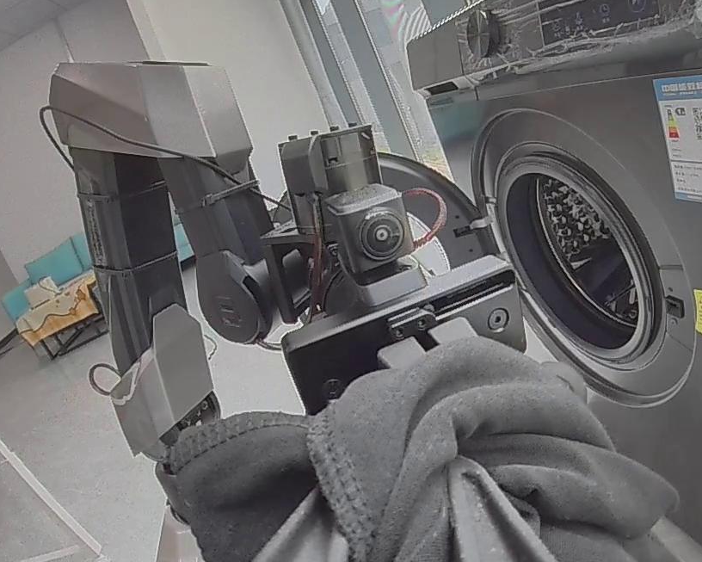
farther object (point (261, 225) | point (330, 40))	point (330, 40)
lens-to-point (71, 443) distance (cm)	182.6
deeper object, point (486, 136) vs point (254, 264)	point (486, 136)
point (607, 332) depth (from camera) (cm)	62.8
